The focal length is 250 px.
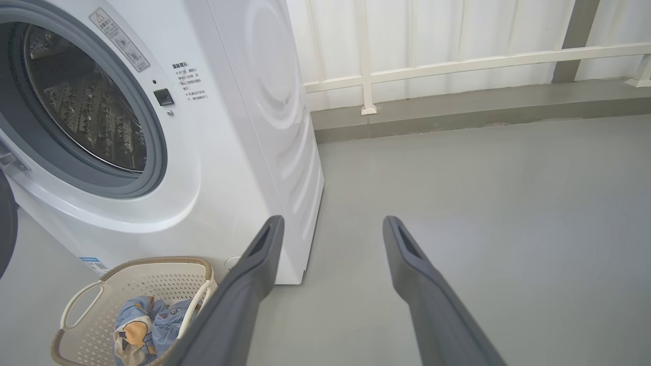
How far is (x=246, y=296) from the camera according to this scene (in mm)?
68

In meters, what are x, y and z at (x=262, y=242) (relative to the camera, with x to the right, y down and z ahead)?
(-0.023, 0.022, 0.090)

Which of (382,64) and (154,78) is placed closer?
(154,78)

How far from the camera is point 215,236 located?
47.7 cm

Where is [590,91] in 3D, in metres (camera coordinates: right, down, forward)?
(1.015, -0.343, 0.929)

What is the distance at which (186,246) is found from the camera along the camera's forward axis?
1.671 ft

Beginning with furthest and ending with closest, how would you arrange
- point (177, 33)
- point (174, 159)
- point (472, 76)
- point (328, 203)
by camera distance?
point (472, 76), point (328, 203), point (174, 159), point (177, 33)

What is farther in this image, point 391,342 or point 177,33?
point 391,342

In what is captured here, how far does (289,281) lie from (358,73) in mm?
891

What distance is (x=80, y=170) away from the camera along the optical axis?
0.47 metres

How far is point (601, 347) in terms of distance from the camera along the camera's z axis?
367 mm

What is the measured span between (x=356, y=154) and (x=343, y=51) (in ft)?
1.42

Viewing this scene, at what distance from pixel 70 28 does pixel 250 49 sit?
0.22 meters

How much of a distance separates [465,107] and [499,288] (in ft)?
2.55

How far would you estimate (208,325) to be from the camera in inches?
2.28

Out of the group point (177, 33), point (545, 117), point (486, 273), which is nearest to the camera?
point (177, 33)

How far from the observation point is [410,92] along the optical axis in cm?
119.0

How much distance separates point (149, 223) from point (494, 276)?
70.0 cm

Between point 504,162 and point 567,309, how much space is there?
483mm

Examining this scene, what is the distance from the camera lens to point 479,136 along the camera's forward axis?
94.4 cm

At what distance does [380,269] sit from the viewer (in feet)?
1.85

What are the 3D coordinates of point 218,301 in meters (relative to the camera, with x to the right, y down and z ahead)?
(-0.028, 0.031, 0.065)

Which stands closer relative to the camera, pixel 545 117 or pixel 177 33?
pixel 177 33
